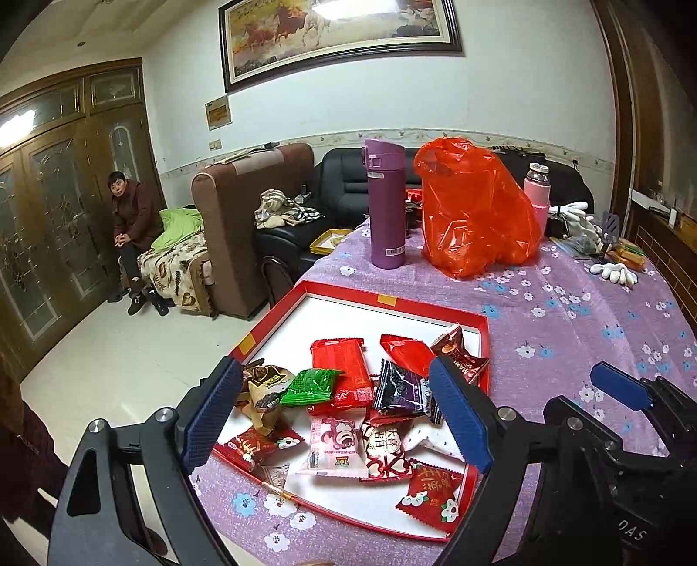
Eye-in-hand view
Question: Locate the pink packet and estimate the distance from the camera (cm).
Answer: column 336, row 446, 18 centimeters

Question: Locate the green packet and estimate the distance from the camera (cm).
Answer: column 312, row 385, 21 centimeters

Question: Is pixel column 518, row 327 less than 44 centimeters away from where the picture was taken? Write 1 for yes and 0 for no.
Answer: 1

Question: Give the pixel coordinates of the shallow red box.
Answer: column 394, row 299

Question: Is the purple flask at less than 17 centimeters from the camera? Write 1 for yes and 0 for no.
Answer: 0

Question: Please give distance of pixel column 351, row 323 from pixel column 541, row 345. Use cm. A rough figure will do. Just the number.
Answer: 26

